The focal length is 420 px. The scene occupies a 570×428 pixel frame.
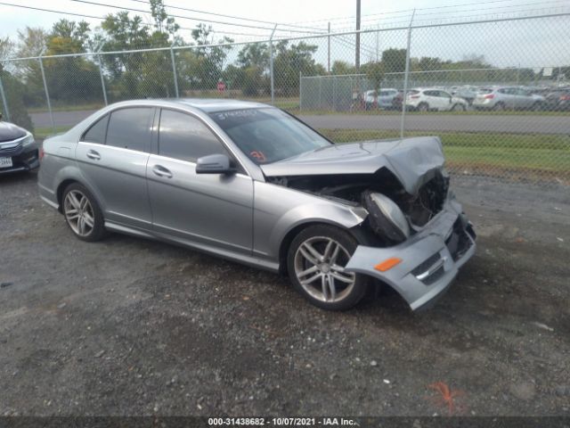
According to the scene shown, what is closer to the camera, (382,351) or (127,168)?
(382,351)

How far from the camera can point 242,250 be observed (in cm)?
363

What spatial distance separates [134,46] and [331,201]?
29610 mm

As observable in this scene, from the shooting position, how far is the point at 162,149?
4.04 metres

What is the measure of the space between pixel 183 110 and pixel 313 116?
802 centimetres

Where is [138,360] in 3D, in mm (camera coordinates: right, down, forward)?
(-969, 969, 2789)

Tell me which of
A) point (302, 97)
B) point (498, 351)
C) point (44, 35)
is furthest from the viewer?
point (44, 35)

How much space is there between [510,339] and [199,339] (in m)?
2.17

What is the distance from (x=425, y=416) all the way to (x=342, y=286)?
3.86ft

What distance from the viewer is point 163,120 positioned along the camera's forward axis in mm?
4113

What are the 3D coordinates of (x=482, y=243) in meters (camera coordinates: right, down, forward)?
(2.14, 0.32, 4.57)

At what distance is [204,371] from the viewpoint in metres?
2.66

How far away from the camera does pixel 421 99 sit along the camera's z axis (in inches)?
389

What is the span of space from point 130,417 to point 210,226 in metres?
1.76

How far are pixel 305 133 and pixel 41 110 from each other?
13.1 metres

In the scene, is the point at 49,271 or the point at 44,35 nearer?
the point at 49,271

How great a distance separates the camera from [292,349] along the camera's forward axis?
286cm

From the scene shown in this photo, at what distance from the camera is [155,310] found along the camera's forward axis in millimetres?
3387

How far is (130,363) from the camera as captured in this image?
277 centimetres

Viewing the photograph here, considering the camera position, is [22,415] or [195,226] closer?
[22,415]

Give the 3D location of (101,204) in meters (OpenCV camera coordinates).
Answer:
(-1.97, -0.10, 4.53)

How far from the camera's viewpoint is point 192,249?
3984 millimetres

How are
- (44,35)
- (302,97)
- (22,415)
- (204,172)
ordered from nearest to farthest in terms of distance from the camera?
1. (22,415)
2. (204,172)
3. (302,97)
4. (44,35)
